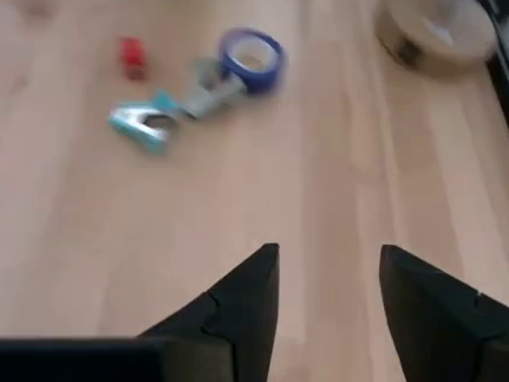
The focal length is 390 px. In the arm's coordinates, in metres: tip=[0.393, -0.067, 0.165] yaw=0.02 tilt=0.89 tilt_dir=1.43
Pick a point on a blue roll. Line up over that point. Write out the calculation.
Blue roll: at (249, 56)
Going straight down, the gripper lands at: (258, 350)
Offset right in the image ≈ -0.026 m
Offset up in the image ≈ 0.251 m
Image right, in the arm's axes = (cos(yaw), sin(yaw)) = (cos(0.02), sin(0.02)) = (1.000, 0.020)
Image up, in the arm's axes = (-sin(yaw), cos(yaw)) = (-0.020, 1.000)
Move = offset right * image right + offset up * image up = -0.026 * (1.000, 0.020) + 0.251 * (-0.020, 1.000) = (-0.031, 0.250) m
New position = tip + move = (0.393, -0.067) + (-0.031, 0.250) = (0.362, 0.183) m
Distance to move = sqrt((-0.031)^2 + 0.250^2) = 0.252 m
Lined up already (within 0.02 m)? 0.252 >= 0.02, so no
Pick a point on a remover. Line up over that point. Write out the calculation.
Remover: at (151, 117)
Going straight down, the gripper lands at: (258, 350)
Offset right in the image ≈ -0.100 m
Offset up in the image ≈ 0.171 m
Image right, in the arm's axes = (cos(yaw), sin(yaw)) = (cos(0.02), sin(0.02)) = (1.000, 0.020)
Image up, in the arm's axes = (-sin(yaw), cos(yaw)) = (-0.020, 1.000)
Move = offset right * image right + offset up * image up = -0.100 * (1.000, 0.020) + 0.171 * (-0.020, 1.000) = (-0.103, 0.169) m
New position = tip + move = (0.393, -0.067) + (-0.103, 0.169) = (0.290, 0.102) m
Distance to move = sqrt((-0.103)^2 + 0.169^2) = 0.198 m
Lined up already (within 0.02 m)? 0.198 >= 0.02, so no
